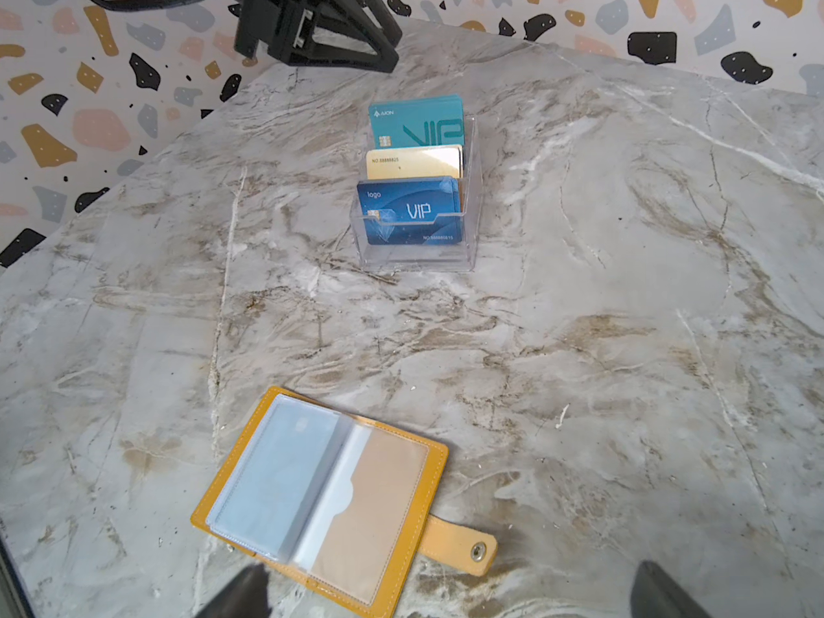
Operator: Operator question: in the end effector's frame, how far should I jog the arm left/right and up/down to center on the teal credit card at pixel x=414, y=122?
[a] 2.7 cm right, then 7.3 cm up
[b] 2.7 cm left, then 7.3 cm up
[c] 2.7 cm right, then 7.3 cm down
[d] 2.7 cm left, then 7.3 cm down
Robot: b
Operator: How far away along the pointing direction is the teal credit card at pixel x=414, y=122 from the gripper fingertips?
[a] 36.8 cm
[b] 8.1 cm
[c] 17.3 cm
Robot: a
